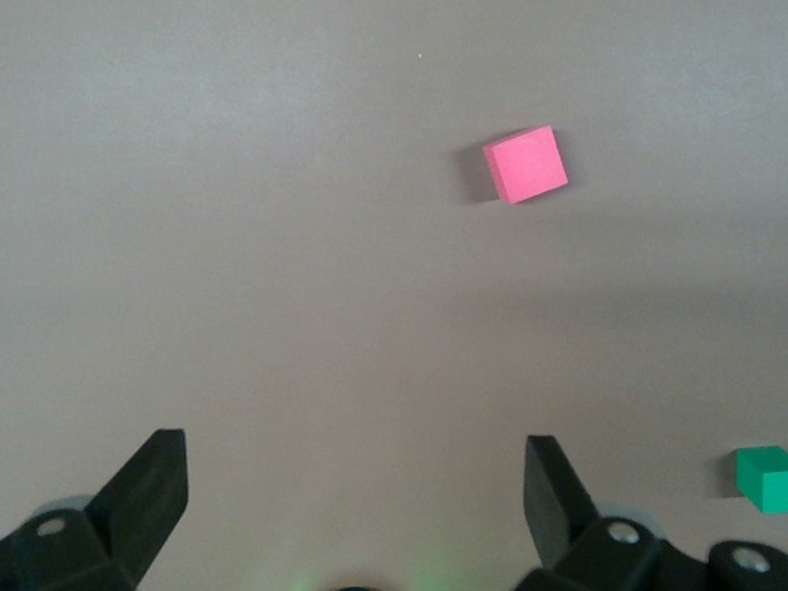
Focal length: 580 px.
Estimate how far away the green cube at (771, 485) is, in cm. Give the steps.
Real size ≈ 7.4 cm
Endpoints: (771, 445), (771, 514)
Apparent size = 514 - 445 = 69 px
Distance = focal length * real size / apparent size = 580 * 7.4 / 69 = 62.2 cm
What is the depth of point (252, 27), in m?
0.59
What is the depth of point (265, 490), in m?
0.69
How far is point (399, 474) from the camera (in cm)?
68.1
